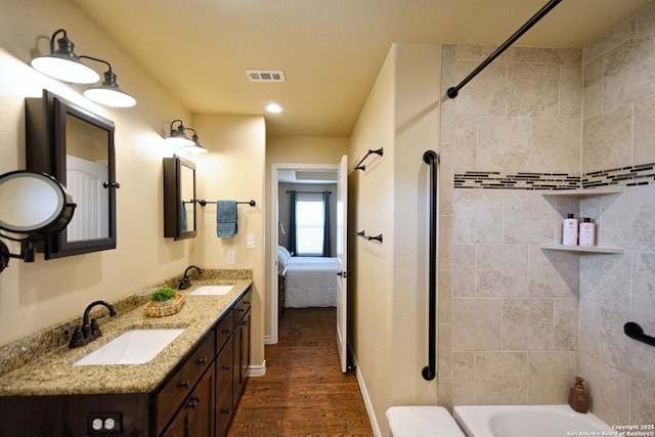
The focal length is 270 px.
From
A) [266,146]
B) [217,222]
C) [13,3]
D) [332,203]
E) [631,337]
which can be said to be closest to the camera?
[13,3]

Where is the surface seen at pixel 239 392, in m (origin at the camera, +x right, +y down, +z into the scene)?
(-0.72, 1.42, 2.24)

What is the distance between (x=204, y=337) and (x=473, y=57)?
219 centimetres

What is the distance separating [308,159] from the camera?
3412mm

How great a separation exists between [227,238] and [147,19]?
68.8 inches

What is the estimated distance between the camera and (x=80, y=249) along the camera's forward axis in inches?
51.0

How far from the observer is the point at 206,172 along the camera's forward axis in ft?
8.77

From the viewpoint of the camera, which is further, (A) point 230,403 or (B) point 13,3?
(A) point 230,403

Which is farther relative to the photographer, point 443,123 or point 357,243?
point 357,243

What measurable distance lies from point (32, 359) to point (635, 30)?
3109 mm

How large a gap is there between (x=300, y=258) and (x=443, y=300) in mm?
4588

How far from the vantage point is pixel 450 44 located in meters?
1.59

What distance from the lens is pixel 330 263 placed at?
203 inches

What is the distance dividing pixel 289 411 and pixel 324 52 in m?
2.61

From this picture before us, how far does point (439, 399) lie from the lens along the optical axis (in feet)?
5.14

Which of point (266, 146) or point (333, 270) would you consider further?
point (333, 270)

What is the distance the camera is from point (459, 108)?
1.59m

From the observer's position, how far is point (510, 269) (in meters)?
1.60

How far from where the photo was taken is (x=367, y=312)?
223 centimetres

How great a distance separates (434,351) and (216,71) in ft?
7.36

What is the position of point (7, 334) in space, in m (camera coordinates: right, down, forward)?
(-1.21, 0.44, 1.04)

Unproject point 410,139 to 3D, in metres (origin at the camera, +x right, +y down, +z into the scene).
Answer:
(0.48, -0.45, 1.56)

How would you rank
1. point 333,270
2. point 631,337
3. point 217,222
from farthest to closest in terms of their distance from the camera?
point 333,270
point 217,222
point 631,337
